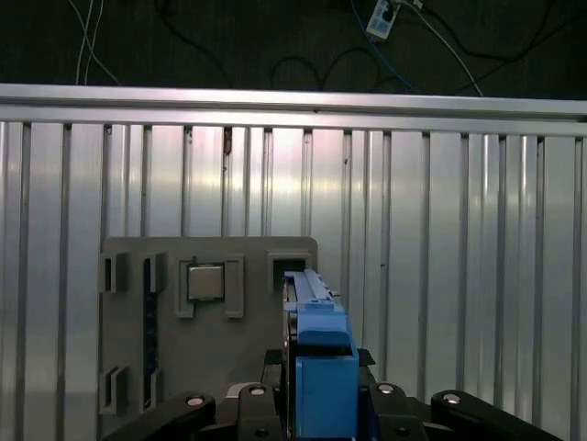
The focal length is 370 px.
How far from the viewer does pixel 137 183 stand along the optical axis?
0.36 m

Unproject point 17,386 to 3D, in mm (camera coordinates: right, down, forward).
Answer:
(-270, 159, 355)

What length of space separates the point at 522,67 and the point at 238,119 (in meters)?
1.31

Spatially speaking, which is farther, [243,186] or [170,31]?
[170,31]

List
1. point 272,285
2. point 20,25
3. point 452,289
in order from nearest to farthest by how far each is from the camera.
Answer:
point 272,285
point 452,289
point 20,25

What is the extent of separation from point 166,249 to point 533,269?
369mm

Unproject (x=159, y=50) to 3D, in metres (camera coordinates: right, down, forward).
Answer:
(-0.441, -0.582, 1.204)

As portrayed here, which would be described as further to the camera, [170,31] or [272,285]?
[170,31]

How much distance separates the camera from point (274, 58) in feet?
3.98

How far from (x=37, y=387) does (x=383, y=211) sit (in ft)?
1.27

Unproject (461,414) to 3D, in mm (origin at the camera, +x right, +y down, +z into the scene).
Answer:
(49, 55, 103)

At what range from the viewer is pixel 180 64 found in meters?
1.21

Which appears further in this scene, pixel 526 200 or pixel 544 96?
pixel 544 96

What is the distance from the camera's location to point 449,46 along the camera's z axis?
1.24m

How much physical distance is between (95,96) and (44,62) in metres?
1.13

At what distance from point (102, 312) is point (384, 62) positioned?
3.896 ft

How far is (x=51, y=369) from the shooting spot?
356 millimetres

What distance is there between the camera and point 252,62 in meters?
1.21

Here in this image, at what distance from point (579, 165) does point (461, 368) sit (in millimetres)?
243

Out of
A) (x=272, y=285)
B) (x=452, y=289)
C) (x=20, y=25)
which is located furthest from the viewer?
(x=20, y=25)

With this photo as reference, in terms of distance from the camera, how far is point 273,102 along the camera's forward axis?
0.36 m

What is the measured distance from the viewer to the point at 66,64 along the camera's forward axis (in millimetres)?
1201

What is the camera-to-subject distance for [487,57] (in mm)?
1243
